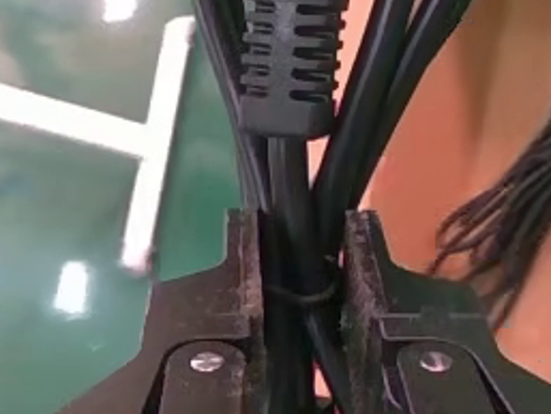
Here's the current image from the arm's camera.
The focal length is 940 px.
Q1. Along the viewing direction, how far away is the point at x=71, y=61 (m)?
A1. 1.940 meters

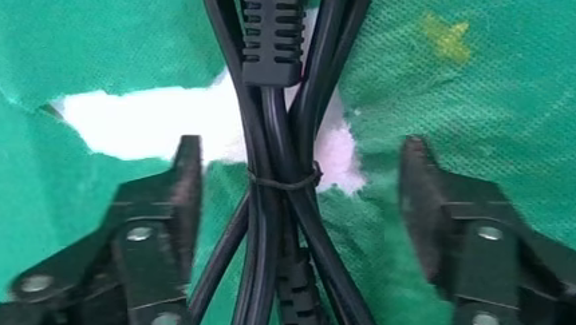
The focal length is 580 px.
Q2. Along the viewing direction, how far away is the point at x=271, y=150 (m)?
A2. 0.164 meters

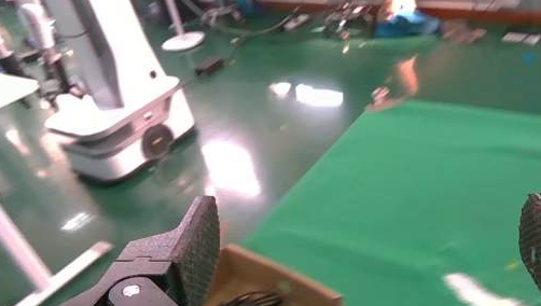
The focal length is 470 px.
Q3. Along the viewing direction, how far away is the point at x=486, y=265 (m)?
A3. 0.485 meters

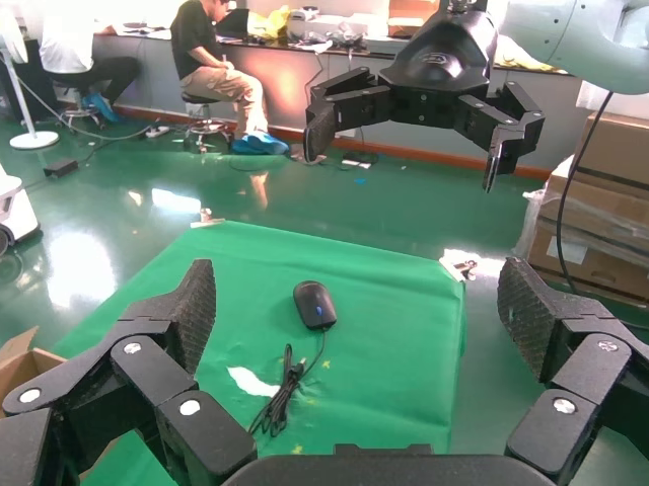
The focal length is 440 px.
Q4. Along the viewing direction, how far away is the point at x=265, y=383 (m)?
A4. 0.583 meters

